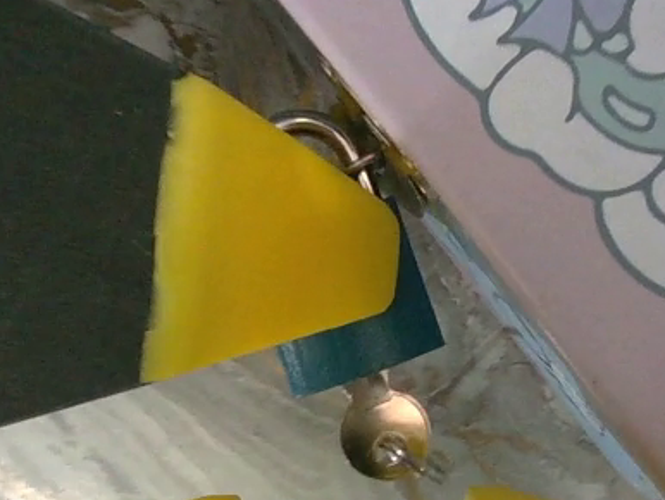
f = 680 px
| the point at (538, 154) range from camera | 75 mm |
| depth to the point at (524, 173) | 76 mm |
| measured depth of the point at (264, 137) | 83 mm |
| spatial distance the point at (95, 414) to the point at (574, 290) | 119 mm |
